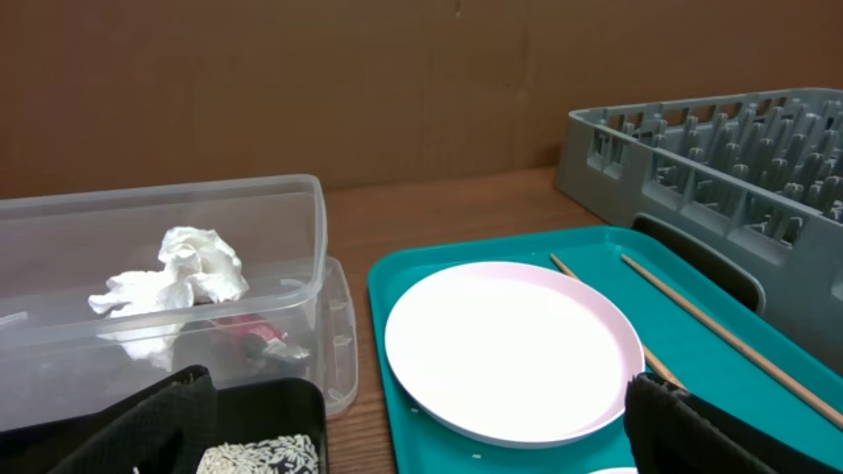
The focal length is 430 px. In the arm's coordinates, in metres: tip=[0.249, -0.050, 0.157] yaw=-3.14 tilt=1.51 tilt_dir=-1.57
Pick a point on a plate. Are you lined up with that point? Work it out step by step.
Plate: at (516, 353)
Going straight down, the gripper lands: below the image
Error right in the image ≈ 0.072 m
Error up in the image ≈ 0.174 m
Image right, in the arm's axes = (cos(yaw), sin(yaw)) = (cos(-3.14), sin(-3.14)) = (-1.000, -0.002)
Image up, in the arm's axes = (-sin(yaw), cos(yaw)) = (0.002, -1.000)
Move = error right × image right + error up × image up = 0.072 × (-1.000, -0.002) + 0.174 × (0.002, -1.000) = (-0.072, -0.174) m
Target = tip + move = (0.249, -0.050) + (-0.072, -0.174) = (0.177, -0.224) m
Length of the move = √((-0.072)² + (-0.174)²) = 0.188 m
Lined up (within 0.02 m)? 0.188 ≥ 0.02, so no
